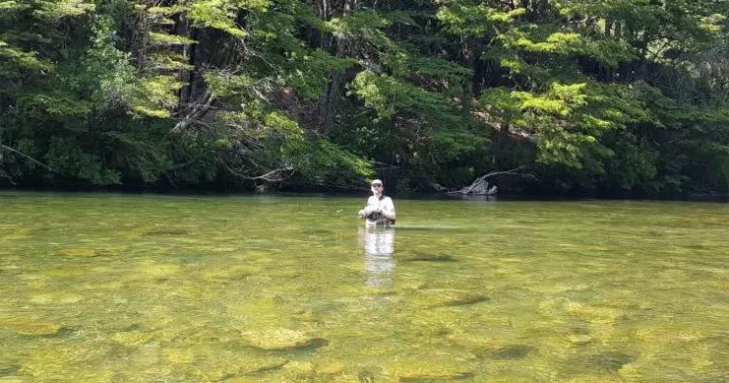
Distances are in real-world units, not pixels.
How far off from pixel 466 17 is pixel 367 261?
22.0m

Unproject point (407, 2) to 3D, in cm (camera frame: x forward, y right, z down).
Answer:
(3421, 202, -886)

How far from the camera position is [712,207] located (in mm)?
27123

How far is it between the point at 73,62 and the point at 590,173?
23.2m

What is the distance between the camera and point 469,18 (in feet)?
97.5

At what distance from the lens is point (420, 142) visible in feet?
97.2

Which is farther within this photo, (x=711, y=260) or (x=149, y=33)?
(x=149, y=33)

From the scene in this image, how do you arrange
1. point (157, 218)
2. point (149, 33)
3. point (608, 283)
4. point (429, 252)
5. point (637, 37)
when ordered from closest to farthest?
point (608, 283)
point (429, 252)
point (157, 218)
point (149, 33)
point (637, 37)

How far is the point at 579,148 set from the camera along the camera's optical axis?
30614 mm

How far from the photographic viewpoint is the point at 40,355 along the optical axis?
15.9 feet

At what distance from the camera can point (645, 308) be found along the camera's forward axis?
7286 millimetres

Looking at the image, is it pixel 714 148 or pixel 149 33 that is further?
pixel 714 148

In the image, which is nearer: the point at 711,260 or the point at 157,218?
the point at 711,260

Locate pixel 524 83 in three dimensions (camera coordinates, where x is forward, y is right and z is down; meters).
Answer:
(32.90, 7.16, -4.84)

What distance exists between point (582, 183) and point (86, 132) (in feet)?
72.3

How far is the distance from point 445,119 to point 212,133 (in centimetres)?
926

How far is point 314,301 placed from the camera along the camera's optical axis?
22.6 feet

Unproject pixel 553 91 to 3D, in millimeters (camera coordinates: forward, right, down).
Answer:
(28943, 7403, -3944)

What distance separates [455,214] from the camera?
62.2ft

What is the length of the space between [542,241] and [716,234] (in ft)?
16.4

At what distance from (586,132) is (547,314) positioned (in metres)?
26.2

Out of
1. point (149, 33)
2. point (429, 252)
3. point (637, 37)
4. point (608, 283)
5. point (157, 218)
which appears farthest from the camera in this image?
point (637, 37)

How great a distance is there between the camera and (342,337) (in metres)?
5.66
